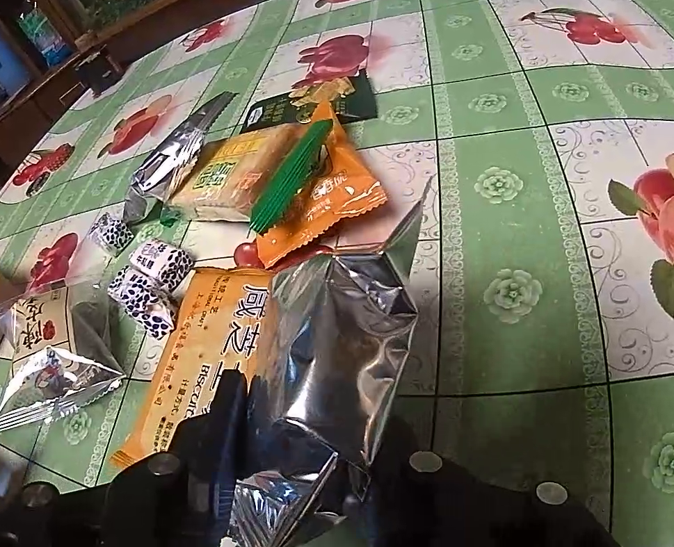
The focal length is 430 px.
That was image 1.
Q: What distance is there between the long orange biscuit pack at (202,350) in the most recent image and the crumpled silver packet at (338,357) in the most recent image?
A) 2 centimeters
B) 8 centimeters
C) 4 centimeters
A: B)
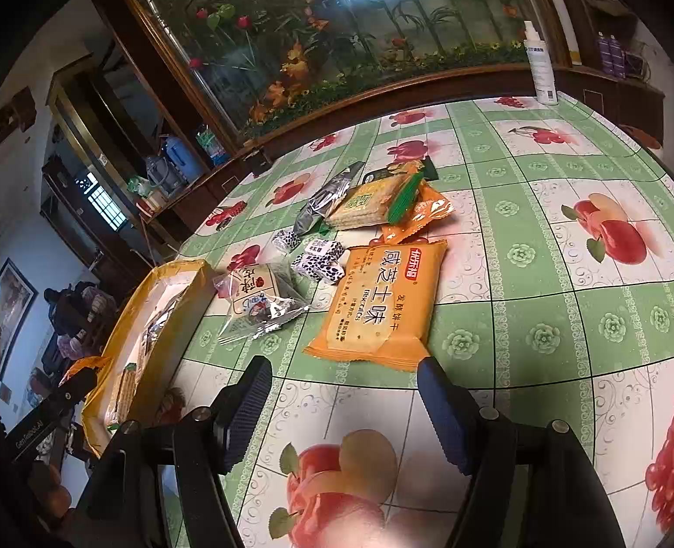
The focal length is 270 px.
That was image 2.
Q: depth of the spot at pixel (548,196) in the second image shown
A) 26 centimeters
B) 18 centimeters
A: B)
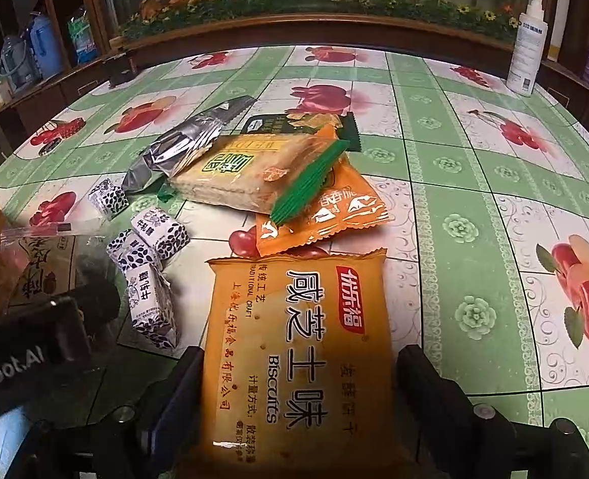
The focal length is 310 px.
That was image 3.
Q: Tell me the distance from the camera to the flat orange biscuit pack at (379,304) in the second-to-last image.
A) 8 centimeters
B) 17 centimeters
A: B)
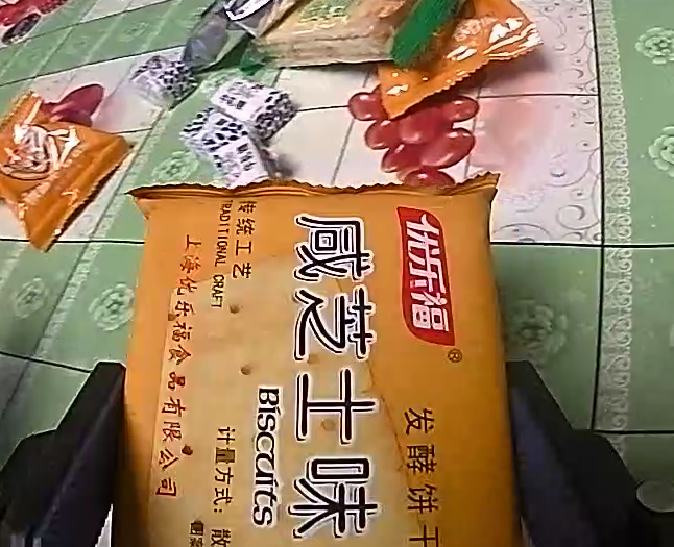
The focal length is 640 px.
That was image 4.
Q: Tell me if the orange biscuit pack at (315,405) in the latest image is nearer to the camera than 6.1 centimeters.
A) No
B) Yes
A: A)
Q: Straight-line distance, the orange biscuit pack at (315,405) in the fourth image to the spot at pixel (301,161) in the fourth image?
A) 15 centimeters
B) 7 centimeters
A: A)
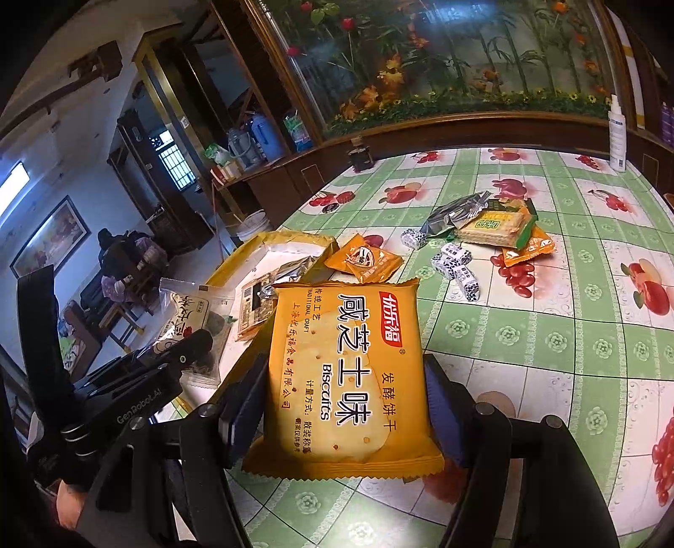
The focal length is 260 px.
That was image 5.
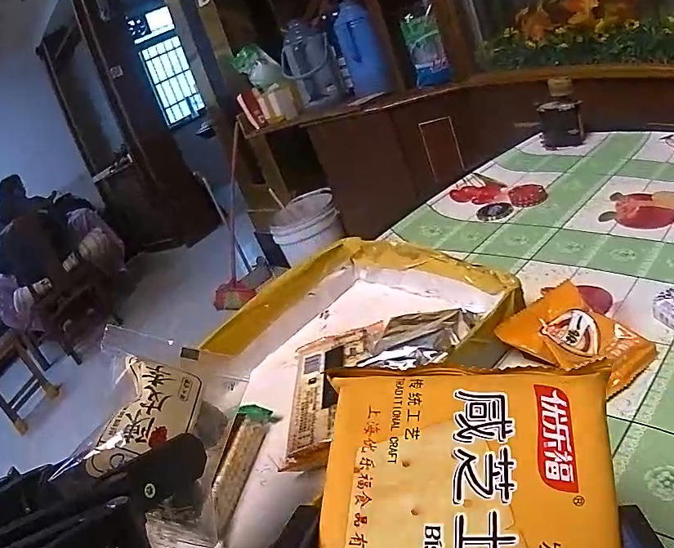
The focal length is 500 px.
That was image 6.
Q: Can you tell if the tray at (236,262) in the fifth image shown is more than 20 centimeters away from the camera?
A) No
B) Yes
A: B)
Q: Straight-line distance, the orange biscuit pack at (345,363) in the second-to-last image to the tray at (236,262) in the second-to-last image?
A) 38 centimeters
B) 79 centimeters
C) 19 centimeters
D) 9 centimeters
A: A)
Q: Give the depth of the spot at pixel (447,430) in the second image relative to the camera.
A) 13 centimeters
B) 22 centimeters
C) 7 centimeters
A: C)
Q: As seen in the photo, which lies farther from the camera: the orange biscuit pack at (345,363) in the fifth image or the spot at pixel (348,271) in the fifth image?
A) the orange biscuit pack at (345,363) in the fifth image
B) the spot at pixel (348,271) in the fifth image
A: B)
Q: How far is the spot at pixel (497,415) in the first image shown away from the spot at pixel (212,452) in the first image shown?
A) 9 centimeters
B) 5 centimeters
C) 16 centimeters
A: A)
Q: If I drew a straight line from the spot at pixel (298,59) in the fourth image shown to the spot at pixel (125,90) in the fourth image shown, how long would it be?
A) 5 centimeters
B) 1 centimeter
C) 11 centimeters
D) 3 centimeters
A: C)
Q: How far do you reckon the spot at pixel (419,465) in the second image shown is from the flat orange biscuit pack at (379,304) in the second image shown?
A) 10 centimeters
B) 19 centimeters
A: A)
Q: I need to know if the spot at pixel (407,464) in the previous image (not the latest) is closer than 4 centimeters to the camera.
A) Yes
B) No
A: B)
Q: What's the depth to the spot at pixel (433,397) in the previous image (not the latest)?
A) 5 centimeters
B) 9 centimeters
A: B)
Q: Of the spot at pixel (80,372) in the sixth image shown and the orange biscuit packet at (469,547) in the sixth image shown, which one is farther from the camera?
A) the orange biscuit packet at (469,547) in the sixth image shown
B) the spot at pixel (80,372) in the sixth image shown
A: B)
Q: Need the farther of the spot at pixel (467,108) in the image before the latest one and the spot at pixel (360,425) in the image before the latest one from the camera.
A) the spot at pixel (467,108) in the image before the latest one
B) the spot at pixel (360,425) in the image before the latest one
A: A)
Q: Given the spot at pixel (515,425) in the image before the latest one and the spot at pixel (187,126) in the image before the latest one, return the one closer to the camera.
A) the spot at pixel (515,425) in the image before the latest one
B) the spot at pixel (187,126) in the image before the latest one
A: A)
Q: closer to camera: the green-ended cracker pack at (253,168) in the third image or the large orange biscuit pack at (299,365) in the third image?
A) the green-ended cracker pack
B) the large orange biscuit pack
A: B)
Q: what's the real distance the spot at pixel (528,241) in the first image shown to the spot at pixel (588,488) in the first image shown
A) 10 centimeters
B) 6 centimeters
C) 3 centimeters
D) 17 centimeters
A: A)
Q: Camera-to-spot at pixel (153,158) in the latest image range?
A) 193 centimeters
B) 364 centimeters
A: B)
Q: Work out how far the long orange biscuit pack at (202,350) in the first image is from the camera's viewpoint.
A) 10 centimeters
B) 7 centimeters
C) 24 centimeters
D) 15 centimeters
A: D)
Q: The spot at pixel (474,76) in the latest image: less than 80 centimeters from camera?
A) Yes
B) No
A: B)
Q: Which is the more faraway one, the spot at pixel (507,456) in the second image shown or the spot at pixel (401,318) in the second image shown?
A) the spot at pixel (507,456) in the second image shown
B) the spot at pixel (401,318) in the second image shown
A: B)
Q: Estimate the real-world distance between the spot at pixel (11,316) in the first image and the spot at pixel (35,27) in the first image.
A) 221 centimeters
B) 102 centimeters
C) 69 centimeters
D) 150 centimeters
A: D)
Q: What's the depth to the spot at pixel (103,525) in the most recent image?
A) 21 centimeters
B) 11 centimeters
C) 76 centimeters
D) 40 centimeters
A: B)
